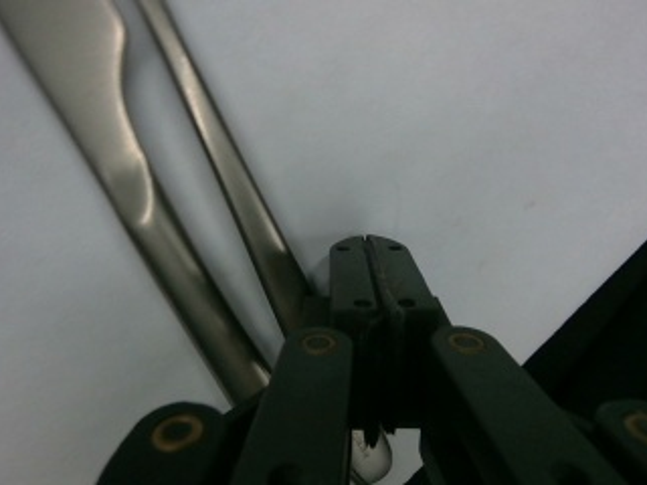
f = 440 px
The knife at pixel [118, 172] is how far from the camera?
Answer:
~9.4 centimetres
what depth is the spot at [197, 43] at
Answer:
~9.4 centimetres
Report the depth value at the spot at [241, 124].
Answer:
~9.9 centimetres
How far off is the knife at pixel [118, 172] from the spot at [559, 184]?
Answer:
~11.1 centimetres
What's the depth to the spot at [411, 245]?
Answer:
~11.2 centimetres
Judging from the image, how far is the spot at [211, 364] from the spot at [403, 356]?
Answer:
~5.1 centimetres
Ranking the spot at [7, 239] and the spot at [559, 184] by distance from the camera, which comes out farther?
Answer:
the spot at [559, 184]
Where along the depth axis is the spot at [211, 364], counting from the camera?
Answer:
~10.4 centimetres
